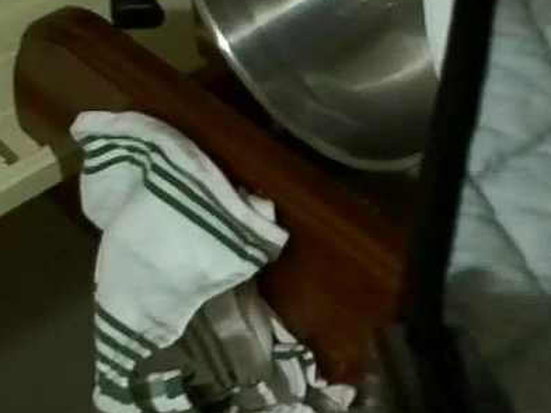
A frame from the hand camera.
Of the spot at pixel x=91, y=198 and the spot at pixel x=7, y=186, which is a longer way from the camera?

the spot at pixel x=7, y=186

What's the distance between the spot at pixel x=541, y=234 and the spot at pixel x=7, y=186?

0.758 m

what is distance of the spot at pixel x=355, y=151 to the camera

0.641 m

Taking depth into account, what's the distance between the spot at pixel x=255, y=340 and the spot at pixel x=216, y=16?

0.236 m

Give me the range from the camera to the spot at pixel x=104, y=58.

0.812 m

Compute the depth of the spot at pixel x=216, y=16 in camera coordinates.

0.667 m

Along the viewing direction, how far away is the spot at pixel x=541, y=234?

0.203 m

